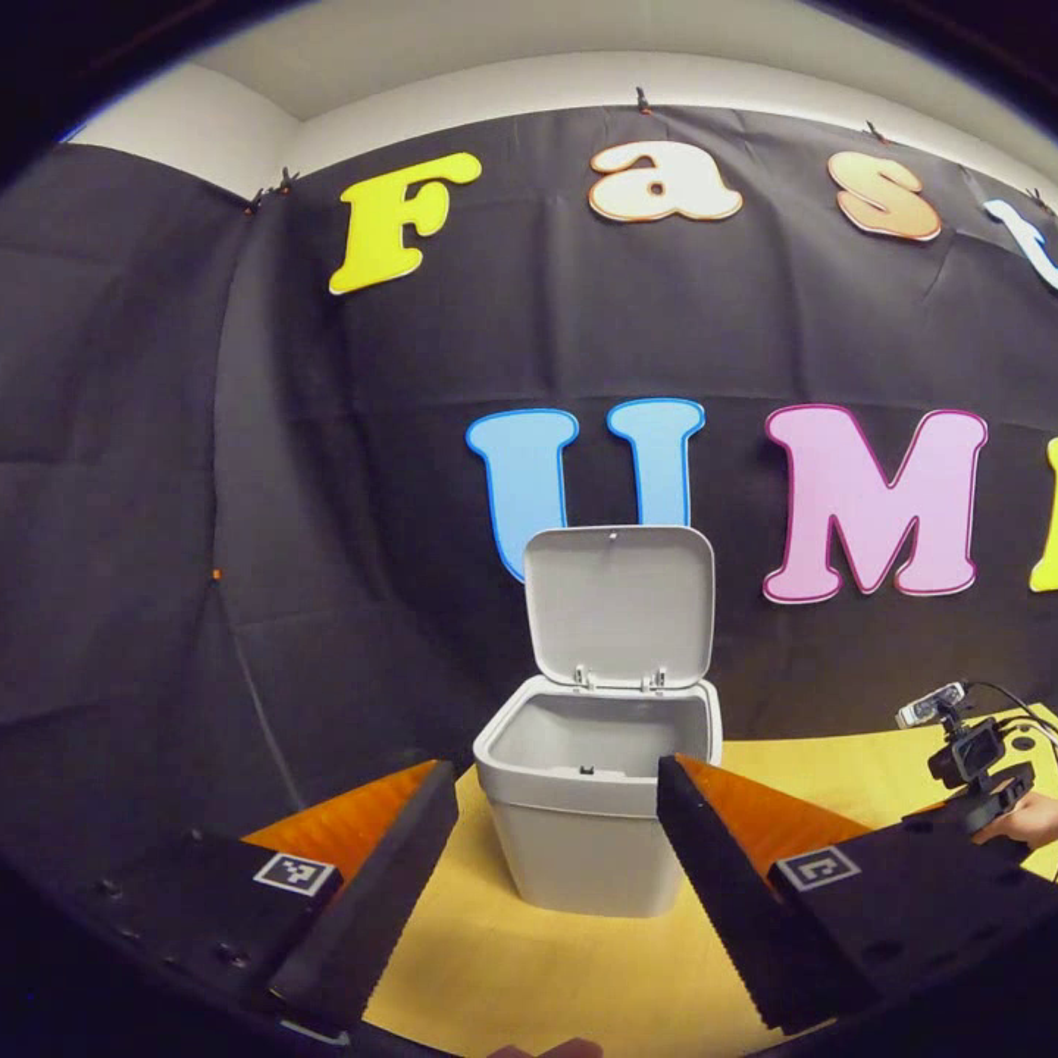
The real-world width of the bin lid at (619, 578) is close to 194 millimeters.
